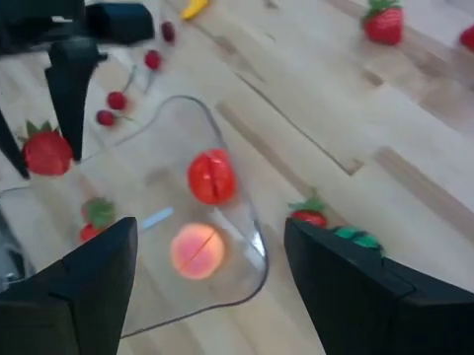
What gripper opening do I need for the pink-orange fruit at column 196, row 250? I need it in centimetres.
5.3

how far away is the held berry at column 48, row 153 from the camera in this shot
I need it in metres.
0.209

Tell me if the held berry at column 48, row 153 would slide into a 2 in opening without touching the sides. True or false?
True

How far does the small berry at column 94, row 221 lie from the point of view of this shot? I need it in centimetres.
38.2

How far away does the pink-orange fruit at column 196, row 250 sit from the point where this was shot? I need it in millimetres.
303

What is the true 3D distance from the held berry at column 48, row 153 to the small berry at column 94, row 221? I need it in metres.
0.187

